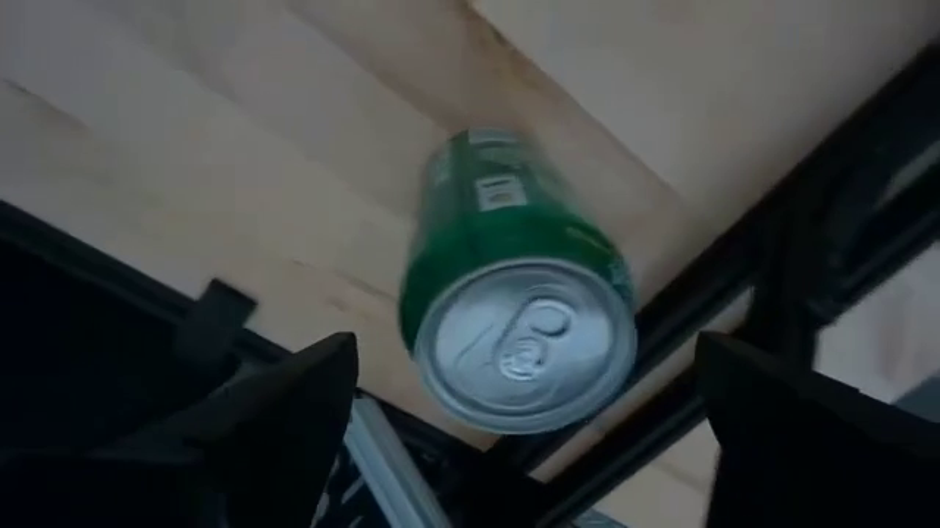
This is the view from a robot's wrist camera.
need to line up on the green can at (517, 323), how much each way
[millimetres] Roughly is fine.
0 left and 4 up

